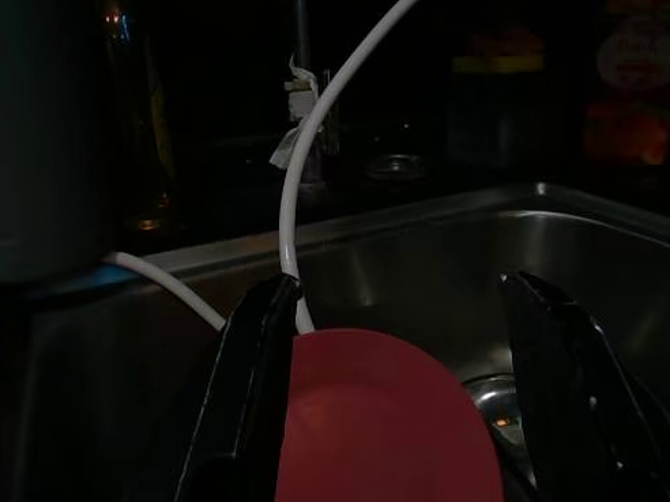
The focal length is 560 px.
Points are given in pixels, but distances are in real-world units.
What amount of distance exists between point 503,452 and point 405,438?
102 mm

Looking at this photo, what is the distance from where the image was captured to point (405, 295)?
1.713 ft

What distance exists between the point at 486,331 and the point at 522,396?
1.578 feet

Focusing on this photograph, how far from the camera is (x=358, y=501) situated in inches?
13.83

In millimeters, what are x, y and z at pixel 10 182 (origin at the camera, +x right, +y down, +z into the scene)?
(-201, -43, 352)

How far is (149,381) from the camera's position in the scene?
414mm

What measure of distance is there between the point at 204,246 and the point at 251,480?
1.341 feet

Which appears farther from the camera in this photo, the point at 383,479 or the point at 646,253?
the point at 646,253

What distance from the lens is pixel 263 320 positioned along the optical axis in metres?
0.09

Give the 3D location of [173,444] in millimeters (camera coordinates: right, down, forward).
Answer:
(-19, 23, 69)

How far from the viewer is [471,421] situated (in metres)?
0.37

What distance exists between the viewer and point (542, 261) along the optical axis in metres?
0.56

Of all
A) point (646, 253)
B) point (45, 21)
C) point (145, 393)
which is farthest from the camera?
point (646, 253)

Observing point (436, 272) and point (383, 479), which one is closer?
point (383, 479)

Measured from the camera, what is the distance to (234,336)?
8.4cm

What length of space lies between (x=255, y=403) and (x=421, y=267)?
0.46m

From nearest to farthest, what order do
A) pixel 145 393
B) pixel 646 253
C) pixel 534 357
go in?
pixel 534 357
pixel 145 393
pixel 646 253

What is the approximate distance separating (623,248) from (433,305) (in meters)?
0.18

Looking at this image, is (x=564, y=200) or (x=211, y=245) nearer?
(x=211, y=245)

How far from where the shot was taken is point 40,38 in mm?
336

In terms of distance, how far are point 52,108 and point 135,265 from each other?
5.01 inches

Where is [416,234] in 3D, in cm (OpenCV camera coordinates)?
(7.6, -1.6, 52.4)

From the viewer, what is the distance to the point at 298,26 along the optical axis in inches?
18.90
